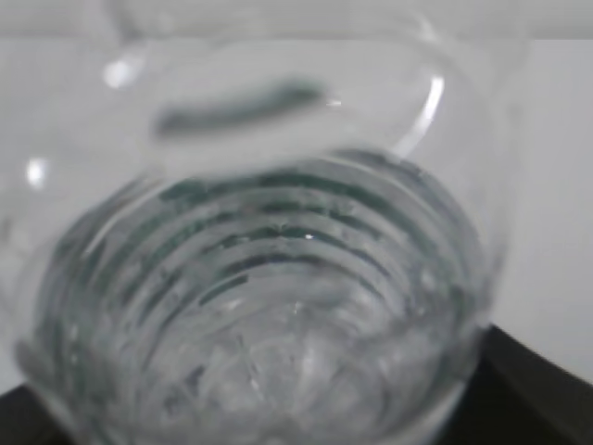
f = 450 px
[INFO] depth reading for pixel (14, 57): 387 millimetres
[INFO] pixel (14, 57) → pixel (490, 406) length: 441 millimetres
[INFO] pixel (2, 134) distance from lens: 288 millimetres
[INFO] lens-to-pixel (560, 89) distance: 277 millimetres
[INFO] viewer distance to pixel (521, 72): 297 millimetres
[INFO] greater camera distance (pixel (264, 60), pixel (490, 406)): Pixel (264, 60)
